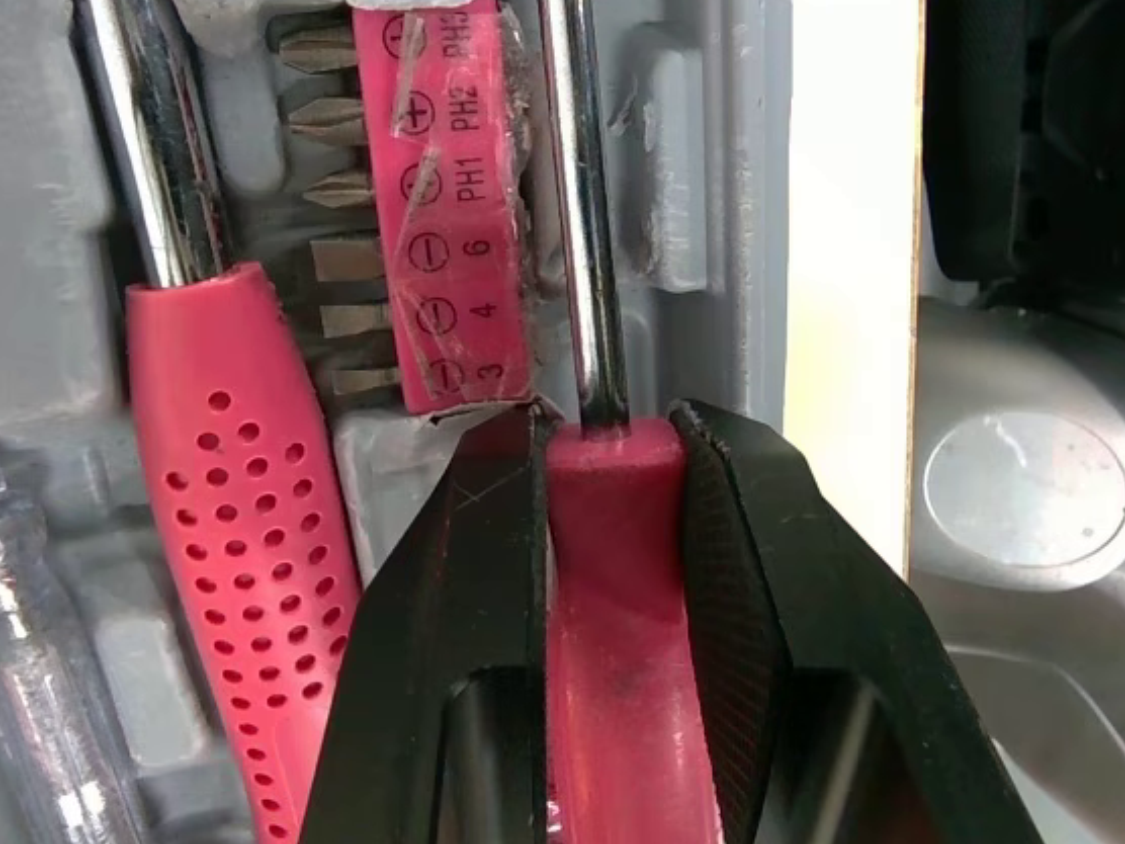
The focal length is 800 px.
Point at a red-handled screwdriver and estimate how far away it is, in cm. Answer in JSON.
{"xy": [243, 490], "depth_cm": 9.3}
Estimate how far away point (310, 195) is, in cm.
9.2
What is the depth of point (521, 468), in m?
0.084
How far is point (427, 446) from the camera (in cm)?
9.9
